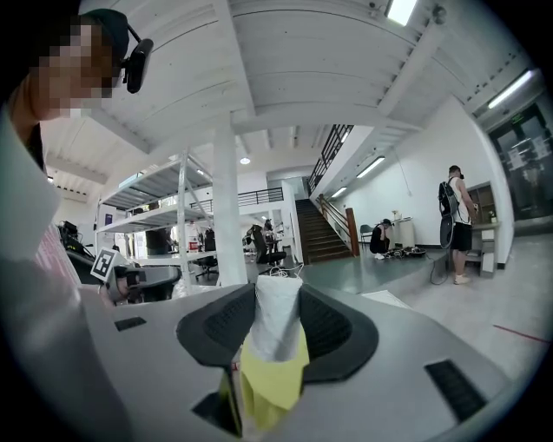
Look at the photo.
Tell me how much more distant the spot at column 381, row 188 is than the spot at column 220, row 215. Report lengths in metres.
1.81
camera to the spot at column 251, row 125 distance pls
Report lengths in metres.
1.57
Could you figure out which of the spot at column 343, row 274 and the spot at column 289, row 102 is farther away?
spot at column 343, row 274
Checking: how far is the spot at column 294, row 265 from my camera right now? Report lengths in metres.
3.25
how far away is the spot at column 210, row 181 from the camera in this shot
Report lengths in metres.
1.47
